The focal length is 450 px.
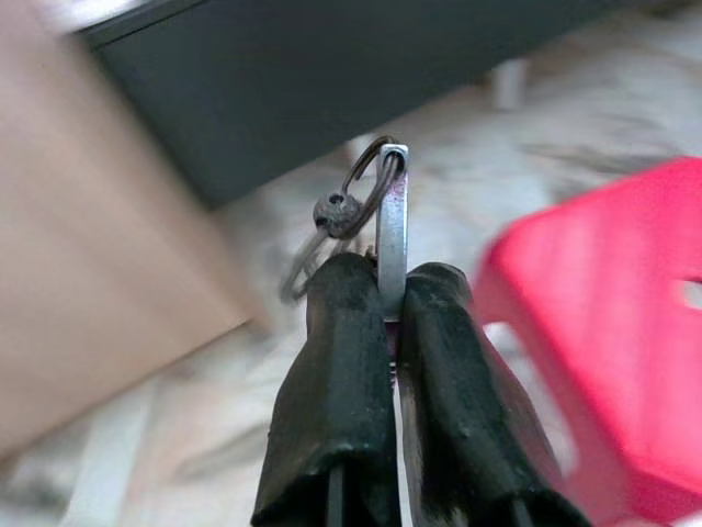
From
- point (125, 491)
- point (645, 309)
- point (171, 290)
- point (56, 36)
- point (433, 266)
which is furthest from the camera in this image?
point (125, 491)

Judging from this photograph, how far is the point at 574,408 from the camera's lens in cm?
36.2

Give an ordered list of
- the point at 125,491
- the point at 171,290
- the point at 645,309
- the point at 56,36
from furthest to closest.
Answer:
1. the point at 125,491
2. the point at 171,290
3. the point at 56,36
4. the point at 645,309

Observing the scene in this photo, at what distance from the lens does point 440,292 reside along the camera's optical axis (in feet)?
0.260

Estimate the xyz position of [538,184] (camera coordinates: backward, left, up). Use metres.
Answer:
(-1.005, -0.414, 0.171)

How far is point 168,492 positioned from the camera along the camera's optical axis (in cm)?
79.7

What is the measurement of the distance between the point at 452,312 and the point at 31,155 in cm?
51.8

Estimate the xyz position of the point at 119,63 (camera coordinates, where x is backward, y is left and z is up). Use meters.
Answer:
(-0.576, 0.308, 0.257)

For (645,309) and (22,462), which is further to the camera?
(22,462)

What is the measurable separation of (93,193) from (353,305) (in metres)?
0.532

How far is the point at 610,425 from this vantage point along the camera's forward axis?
1.091ft

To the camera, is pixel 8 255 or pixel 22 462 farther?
pixel 22 462

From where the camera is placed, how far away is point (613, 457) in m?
0.329

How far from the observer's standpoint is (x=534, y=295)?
1.322ft

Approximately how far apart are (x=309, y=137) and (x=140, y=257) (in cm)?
38.9

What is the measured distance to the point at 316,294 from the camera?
0.082 m

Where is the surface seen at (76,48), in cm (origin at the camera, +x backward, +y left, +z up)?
(-54.4, 34.3, 26.0)

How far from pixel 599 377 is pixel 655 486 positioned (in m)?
0.080

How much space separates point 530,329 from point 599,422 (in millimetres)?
91

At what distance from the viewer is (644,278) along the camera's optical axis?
0.392m

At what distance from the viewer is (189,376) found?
2.971ft

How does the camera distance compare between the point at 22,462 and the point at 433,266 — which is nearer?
the point at 433,266

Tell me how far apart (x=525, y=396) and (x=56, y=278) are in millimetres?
651
